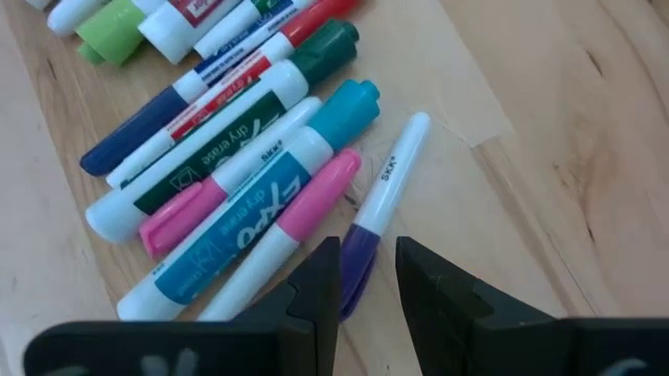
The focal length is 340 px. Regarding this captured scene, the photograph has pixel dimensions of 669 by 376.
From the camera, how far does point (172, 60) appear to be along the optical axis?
13.9 centimetres

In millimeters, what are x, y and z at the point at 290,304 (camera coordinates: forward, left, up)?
(64, 9, -22)

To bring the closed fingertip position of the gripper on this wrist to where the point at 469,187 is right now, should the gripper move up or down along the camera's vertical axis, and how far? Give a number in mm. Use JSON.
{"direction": "up", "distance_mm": 19}

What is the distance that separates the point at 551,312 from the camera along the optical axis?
12.8cm

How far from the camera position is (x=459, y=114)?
140 mm

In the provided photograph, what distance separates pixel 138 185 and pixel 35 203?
5.6 centimetres

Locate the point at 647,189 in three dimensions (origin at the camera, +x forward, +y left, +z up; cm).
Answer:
(13.4, -12.4, 0.0)

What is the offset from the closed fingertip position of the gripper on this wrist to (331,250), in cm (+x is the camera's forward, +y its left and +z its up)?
(-1.5, 1.2, 0.2)

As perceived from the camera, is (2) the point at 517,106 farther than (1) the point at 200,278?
Yes

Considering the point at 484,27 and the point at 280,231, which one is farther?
the point at 484,27

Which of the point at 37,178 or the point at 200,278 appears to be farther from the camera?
the point at 37,178

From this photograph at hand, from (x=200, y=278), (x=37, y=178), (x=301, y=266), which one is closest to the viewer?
(x=301, y=266)

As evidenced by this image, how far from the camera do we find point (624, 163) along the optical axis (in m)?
0.136

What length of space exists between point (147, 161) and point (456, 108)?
124mm

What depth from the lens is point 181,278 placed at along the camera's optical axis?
11.6cm

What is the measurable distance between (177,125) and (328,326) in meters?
0.100

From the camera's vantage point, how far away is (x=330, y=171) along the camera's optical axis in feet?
0.413

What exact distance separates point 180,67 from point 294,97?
5.6 centimetres

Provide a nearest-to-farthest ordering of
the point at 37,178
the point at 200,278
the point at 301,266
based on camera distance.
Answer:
1. the point at 301,266
2. the point at 200,278
3. the point at 37,178

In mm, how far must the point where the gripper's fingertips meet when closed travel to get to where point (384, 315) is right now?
37

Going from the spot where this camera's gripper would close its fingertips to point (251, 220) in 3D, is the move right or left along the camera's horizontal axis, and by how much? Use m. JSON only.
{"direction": "left", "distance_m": 0.040}

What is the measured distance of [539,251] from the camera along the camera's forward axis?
0.431 feet

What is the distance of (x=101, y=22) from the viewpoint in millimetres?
135

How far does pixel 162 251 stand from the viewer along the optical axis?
12.3cm

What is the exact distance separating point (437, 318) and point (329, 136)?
75mm

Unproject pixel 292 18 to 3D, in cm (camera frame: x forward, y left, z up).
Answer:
(14.0, 1.8, 7.1)
